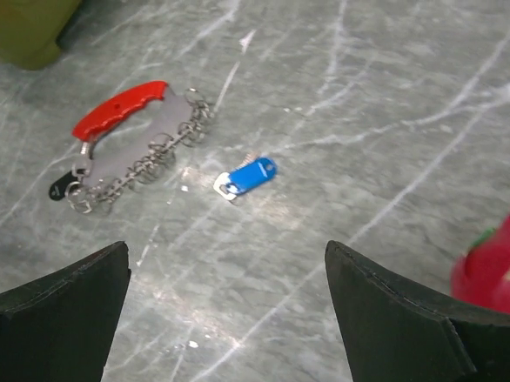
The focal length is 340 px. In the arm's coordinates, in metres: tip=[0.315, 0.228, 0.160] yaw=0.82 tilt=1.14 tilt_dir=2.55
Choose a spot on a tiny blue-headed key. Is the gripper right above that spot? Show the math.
Tiny blue-headed key: pixel (234, 183)
Spot straight below the gripper: (289, 269)
Error right in the picture ≈ -0.046 m
Error up in the picture ≈ 0.076 m
Picture right, in the arm's axes = (cos(yaw), sin(yaw)) = (cos(0.82), sin(0.82)) = (0.682, 0.731)
Picture up, in the arm's axes = (-sin(yaw), cos(yaw)) = (-0.731, 0.682)
Move = error right × picture right + error up × picture up = -0.046 × (0.682, 0.731) + 0.076 × (-0.731, 0.682) = (-0.087, 0.018) m
New position = tip + move = (0.315, 0.228) + (-0.087, 0.018) = (0.228, 0.246) m
Length of the move = √((-0.087)² + 0.018²) = 0.089 m
Lined up (within 0.02 m)? 0.089 ≥ 0.02, so no
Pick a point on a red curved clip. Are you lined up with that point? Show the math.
Red curved clip: pixel (114, 110)
Spot straight below the gripper: (289, 269)
Error right in the picture ≈ -0.182 m
Error up in the picture ≈ 0.168 m
Picture right, in the arm's axes = (cos(yaw), sin(yaw)) = (cos(0.82), sin(0.82)) = (0.682, 0.731)
Picture up, in the arm's axes = (-sin(yaw), cos(yaw)) = (-0.731, 0.682)
Move = error right × picture right + error up × picture up = -0.182 × (0.682, 0.731) + 0.168 × (-0.731, 0.682) = (-0.247, -0.018) m
New position = tip + move = (0.315, 0.228) + (-0.247, -0.018) = (0.068, 0.210) m
Length of the move = √((-0.247)² + (-0.018)²) = 0.248 m
Lined up (within 0.02 m)? 0.248 ≥ 0.02, so no
